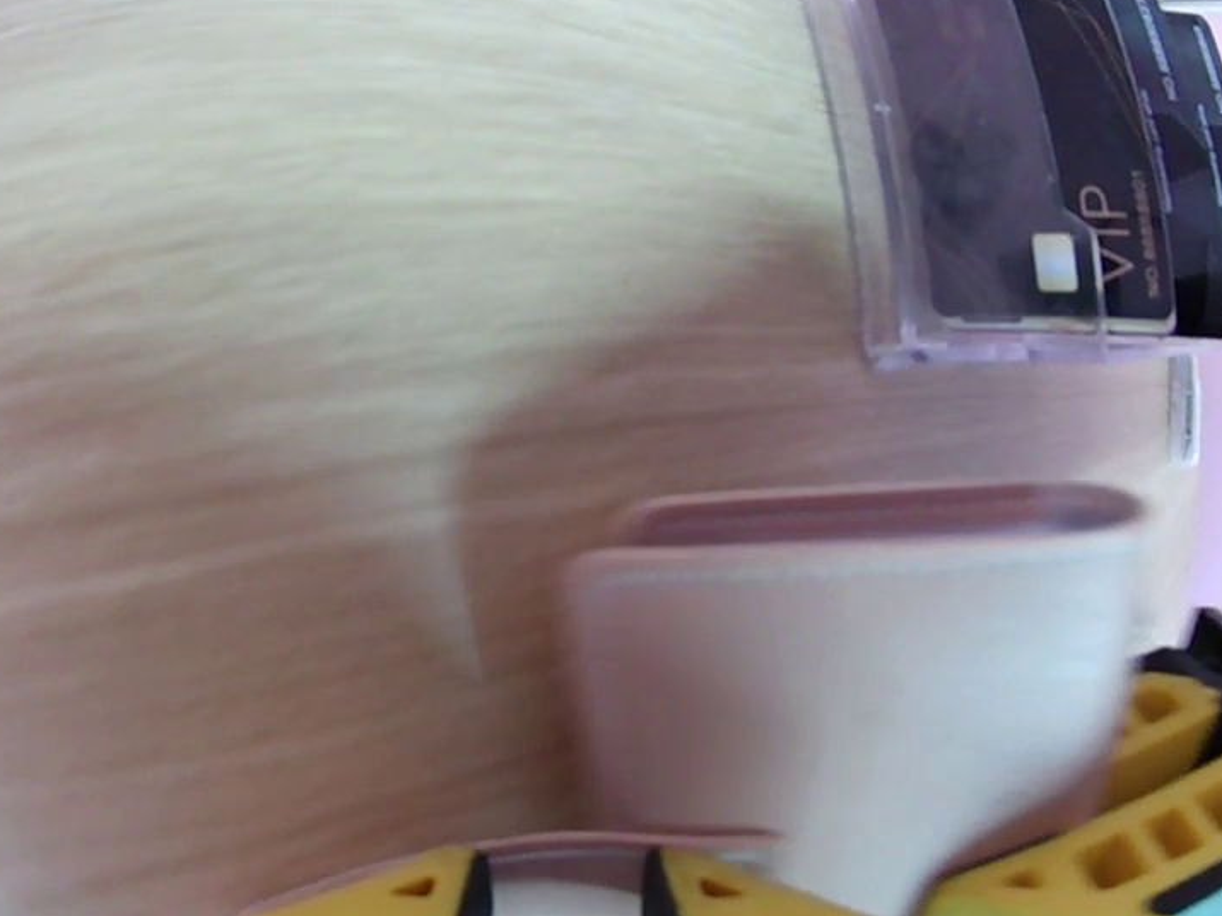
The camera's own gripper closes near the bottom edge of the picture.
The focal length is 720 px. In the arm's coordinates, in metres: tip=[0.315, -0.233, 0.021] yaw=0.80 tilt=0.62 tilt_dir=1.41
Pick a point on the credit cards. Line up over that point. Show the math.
Credit cards: pixel (1048, 161)
Where the gripper would land: (571, 873)
Gap right in the picture ~ 0.088 m
Gap up in the picture ~ 0.115 m
Picture right, in the arm's axes = (cos(yaw), sin(yaw)) = (cos(0.80), sin(0.80)) = (0.697, 0.717)
Picture up, in the arm's axes = (-sin(yaw), cos(yaw)) = (-0.717, 0.697)
Move = gap right * picture right + gap up * picture up = 0.088 * (0.697, 0.717) + 0.115 * (-0.717, 0.697) = (-0.021, 0.143) m
Goal = tip + move = (0.315, -0.233) + (-0.021, 0.143) = (0.294, -0.090) m
Distance to move = sqrt((-0.021)**2 + 0.143**2) = 0.145 m
Lined up before moving (within 0.02 m)? 0.145 >= 0.02, so no
